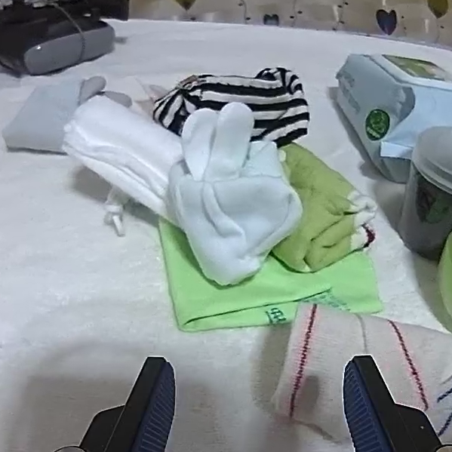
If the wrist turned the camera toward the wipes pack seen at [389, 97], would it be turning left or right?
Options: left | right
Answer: right
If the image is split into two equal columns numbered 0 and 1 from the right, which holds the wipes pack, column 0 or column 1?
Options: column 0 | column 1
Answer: column 0
